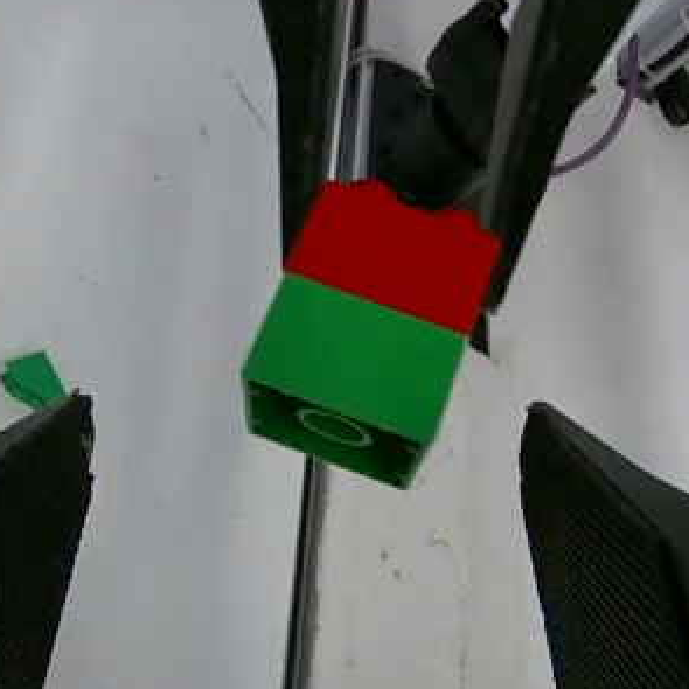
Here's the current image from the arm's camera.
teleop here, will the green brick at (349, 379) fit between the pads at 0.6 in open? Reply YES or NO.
NO

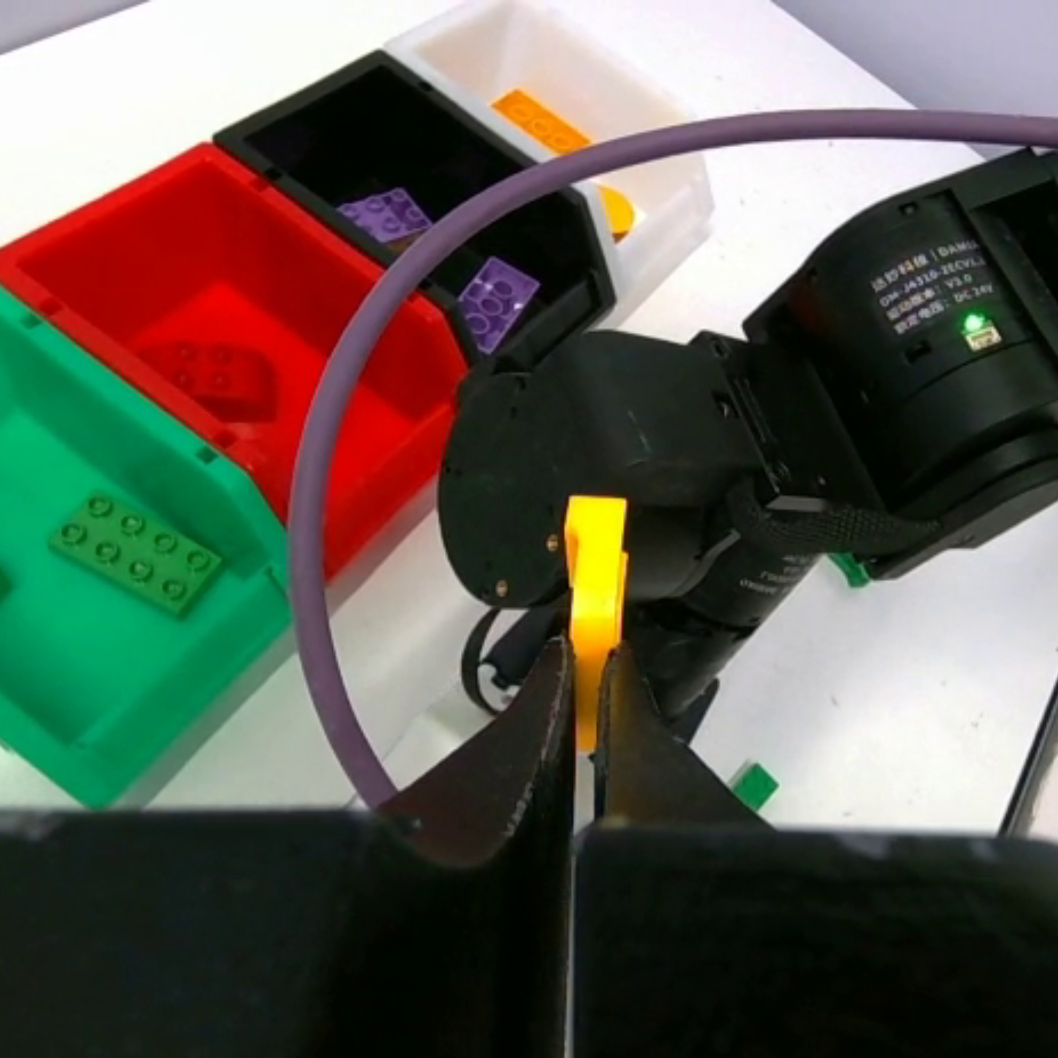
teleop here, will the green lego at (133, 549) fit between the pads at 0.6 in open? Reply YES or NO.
NO

